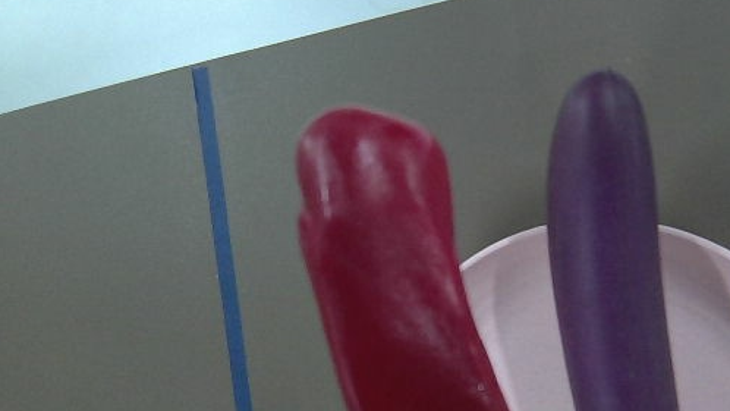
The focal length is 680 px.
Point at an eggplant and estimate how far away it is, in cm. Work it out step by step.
Pixel: (603, 228)
Edge pixels: (566, 365), (668, 351)
Apparent span = sqrt((668 - 566)**2 + (365 - 351)**2) = 103 px
Actual span ~ 4.1 cm
Distance = focal length * actual span / apparent span = 680 * 4.1 / 103 = 27.1 cm
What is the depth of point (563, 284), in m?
0.274
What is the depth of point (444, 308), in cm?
16.1
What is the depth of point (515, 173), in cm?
32.6
